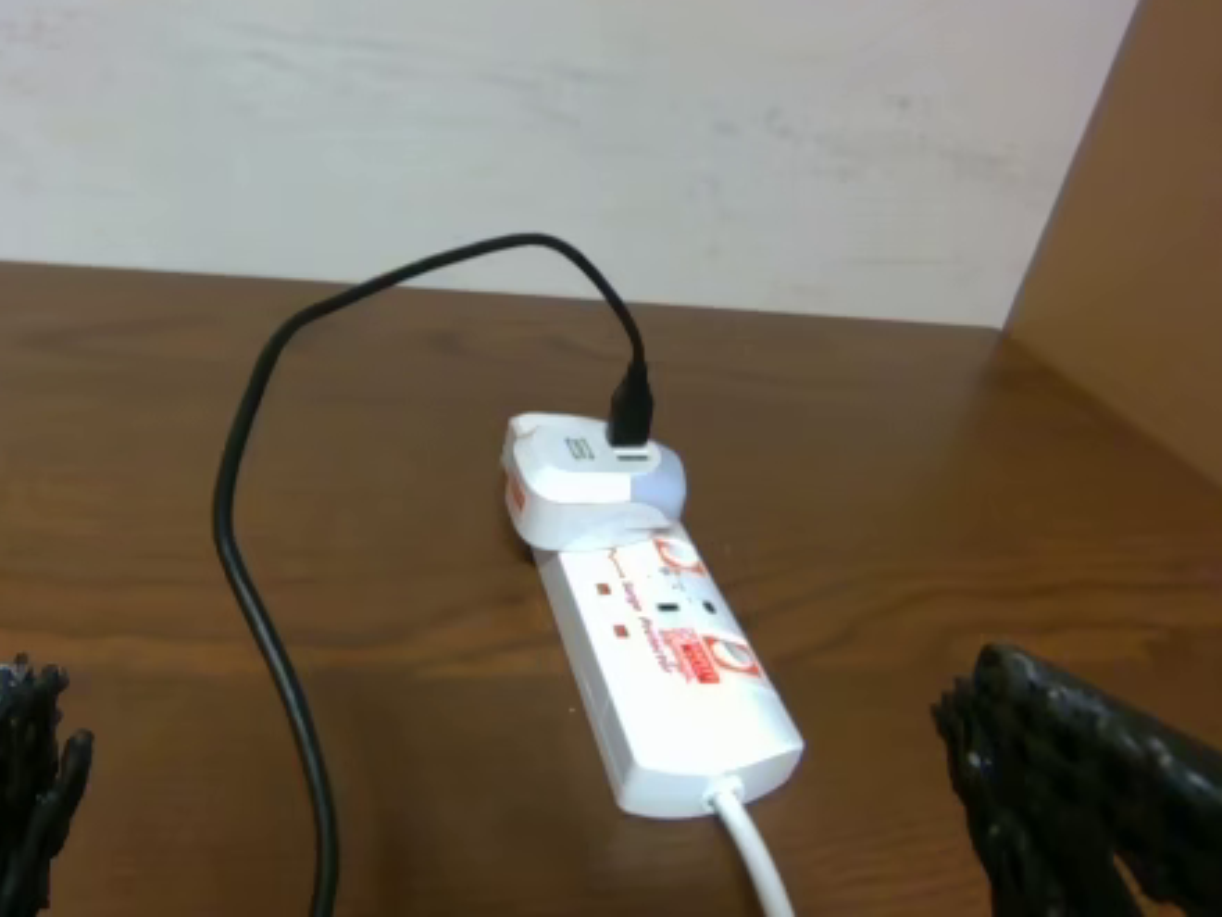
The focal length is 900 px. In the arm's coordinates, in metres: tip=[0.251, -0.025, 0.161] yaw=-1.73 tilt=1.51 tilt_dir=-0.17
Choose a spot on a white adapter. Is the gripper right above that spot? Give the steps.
White adapter: pixel (698, 737)
Where the gripper would land: below the picture
Gap right in the picture ≈ 0.086 m
Gap up in the picture ≈ 0.136 m
Picture right, in the arm's axes = (cos(yaw), sin(yaw)) = (cos(-1.73), sin(-1.73)) = (-0.159, -0.987)
Picture up, in the arm's axes = (-sin(yaw), cos(yaw)) = (0.987, -0.159)
Move = gap right × picture right + gap up × picture up = 0.086 × (-0.159, -0.987) + 0.136 × (0.987, -0.159) = (0.121, -0.107) m
Goal = tip + move = (0.251, -0.025) + (0.121, -0.107) = (0.372, -0.132) m
Distance to move = √(0.121² + (-0.107)²) = 0.162 m
Lined up (within 0.02 m)? 0.162 ≥ 0.02, so no
